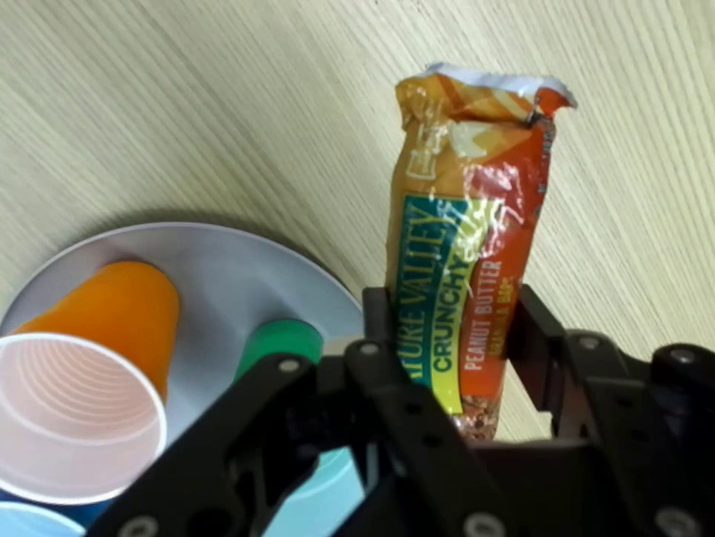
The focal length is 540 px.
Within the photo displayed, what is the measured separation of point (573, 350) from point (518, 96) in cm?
6.1

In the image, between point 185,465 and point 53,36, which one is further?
point 53,36

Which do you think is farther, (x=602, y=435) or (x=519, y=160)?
(x=519, y=160)

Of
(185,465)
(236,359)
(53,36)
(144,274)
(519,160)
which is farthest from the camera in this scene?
(236,359)

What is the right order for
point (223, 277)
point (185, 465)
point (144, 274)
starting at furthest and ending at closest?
point (223, 277) > point (144, 274) > point (185, 465)

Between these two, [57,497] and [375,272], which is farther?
[375,272]

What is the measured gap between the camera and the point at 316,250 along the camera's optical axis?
0.35 metres

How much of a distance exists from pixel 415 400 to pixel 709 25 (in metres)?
0.32

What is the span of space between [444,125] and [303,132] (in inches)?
7.61

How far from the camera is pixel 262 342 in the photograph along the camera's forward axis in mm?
339

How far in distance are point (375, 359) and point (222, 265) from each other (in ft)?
0.78

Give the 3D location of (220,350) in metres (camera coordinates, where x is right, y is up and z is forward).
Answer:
(-0.093, -0.055, 0.366)

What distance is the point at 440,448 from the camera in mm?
85

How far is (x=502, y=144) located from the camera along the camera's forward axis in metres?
0.13

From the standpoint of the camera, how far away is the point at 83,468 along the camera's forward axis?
10.61 inches

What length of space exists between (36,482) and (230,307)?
5.57 inches

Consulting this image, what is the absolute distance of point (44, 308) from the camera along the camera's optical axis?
0.34 meters

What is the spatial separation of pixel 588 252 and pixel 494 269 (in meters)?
0.25

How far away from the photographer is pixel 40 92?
293 millimetres

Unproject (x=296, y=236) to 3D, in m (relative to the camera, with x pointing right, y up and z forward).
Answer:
(-0.038, 0.020, 0.341)

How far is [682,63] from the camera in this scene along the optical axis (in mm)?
314

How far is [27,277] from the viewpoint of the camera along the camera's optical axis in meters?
0.34

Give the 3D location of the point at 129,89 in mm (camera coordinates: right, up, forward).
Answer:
(-125, 98, 296)
